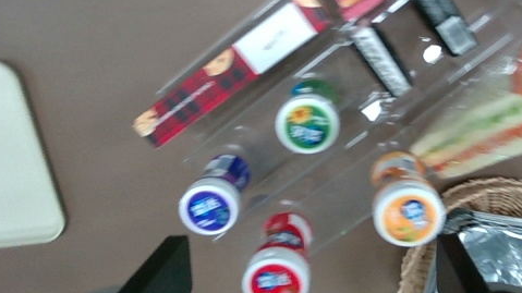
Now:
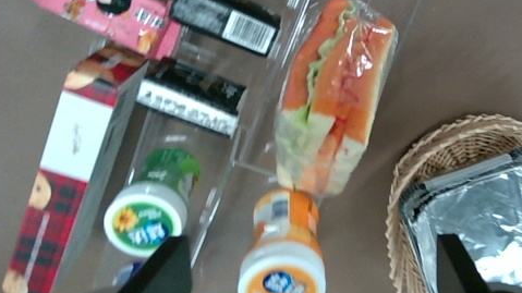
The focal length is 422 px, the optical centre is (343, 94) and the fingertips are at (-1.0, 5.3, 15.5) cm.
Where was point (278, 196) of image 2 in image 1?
[406, 157]
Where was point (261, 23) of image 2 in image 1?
[468, 33]
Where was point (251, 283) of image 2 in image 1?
[396, 201]
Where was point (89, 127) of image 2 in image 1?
[288, 38]
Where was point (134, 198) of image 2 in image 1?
[316, 103]
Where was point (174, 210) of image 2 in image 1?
[336, 127]
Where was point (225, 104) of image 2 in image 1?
[405, 73]
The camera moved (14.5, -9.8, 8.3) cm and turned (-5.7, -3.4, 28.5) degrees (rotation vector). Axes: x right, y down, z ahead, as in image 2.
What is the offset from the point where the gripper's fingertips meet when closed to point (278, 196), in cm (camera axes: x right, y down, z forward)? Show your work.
Same point in image 1: (406, 157)
Lens distortion: small
Without the rotation = (406, 157) rotated by (5.7, 3.4, -28.5) degrees = (443, 73)
Disparity in x = 443 − 278 = 165 px
Pixels from centre = 443 − 343 = 100 px
Depth = (focal length × move right − pixels from centre × move ahead) / disparity = (422 × 14.5 − 100 × 8.3) / 165 = (6119 − 830) / 165 = 5289 / 165 = 32.1 cm
Right of the camera = (x − centre x) × depth / focal length = (278 − 343) × 32.1 / 422 = -4.9 cm
Down from the camera = (y − centre y) × depth / focal length = (196 − 94) × 32.1 / 422 = 7.8 cm
Offset = (right, down, depth) − fingertips = (-4.9, 7.8, 32.1) − (-1.0, 5.3, 15.5) = (-3.9, 2.5, 16.6) cm
Would closing now pinch that exact spot? no
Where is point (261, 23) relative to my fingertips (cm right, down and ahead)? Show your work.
Same point in image 1: (468, 33)
Lens distortion: small
Without the rotation = (468, 33) rotated by (5.7, 3.4, -28.5) degrees = (441, -72)
Disparity in x = 441 − 261 = 180 px
Pixels from centre = 441 − 343 = 98 px
Depth = (focal length × move right − pixels from centre × move ahead) / disparity = (422 × 14.5 − 98 × 8.3) / 180 = (6119 − 813.4) / 180 = 5305.6 / 180 = 29.5 cm
Right of the camera = (x − centre x) × depth / focal length = (261 − 343) × 29.5 / 422 = -5.7 cm
Down from the camera = (y − centre y) × depth / focal length = (23 − 94) × 29.5 / 422 = -5.0 cm
Offset = (right, down, depth) − fingertips = (-5.7, -5.0, 29.5) − (-1.0, 5.3, 15.5) = (-4.7, -10.3, 14.0) cm
Would closing now pinch that exact spot? no
